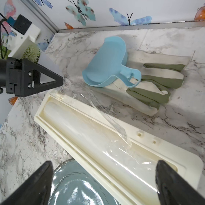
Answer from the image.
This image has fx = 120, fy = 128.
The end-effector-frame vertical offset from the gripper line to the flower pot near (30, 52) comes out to 4.6 centimeters up.
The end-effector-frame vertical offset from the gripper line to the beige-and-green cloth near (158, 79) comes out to 0.7 centimeters up.
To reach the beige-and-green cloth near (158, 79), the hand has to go right.
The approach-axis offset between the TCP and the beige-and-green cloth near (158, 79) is 18.4 centimeters.
